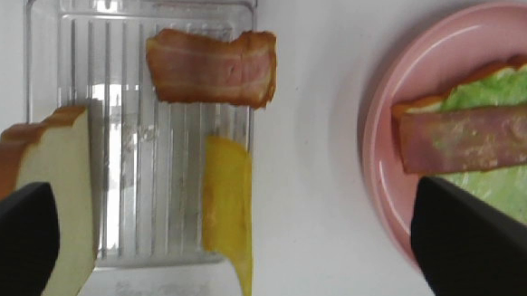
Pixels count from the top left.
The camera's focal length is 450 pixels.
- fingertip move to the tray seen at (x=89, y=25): Left 9.6 cm, up 0.8 cm, forward 19.9 cm
